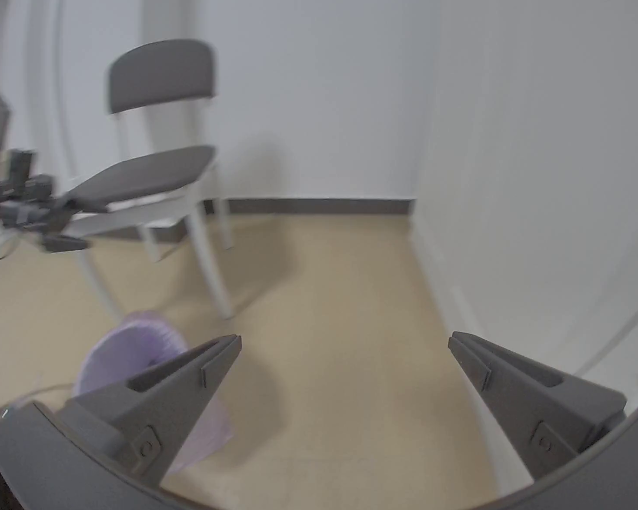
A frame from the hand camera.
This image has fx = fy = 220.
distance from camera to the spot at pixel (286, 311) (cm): 68
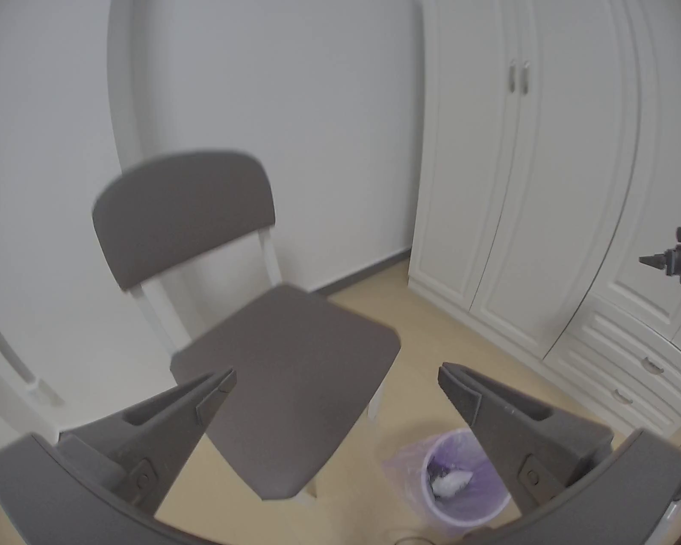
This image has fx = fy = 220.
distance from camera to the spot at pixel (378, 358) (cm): 41
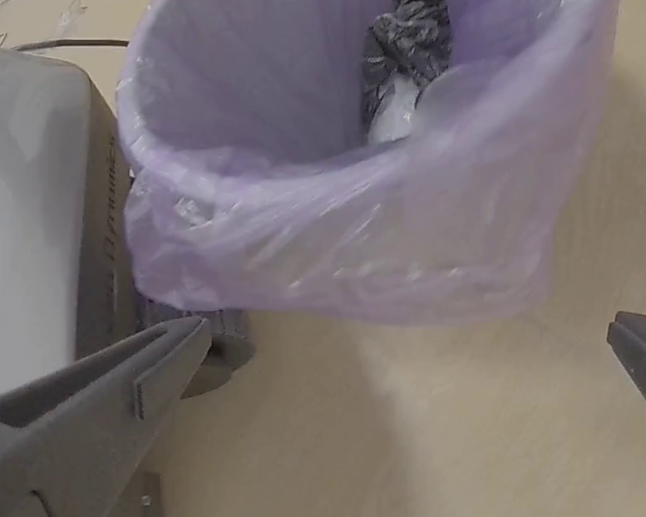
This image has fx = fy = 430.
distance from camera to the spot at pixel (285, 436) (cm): 35
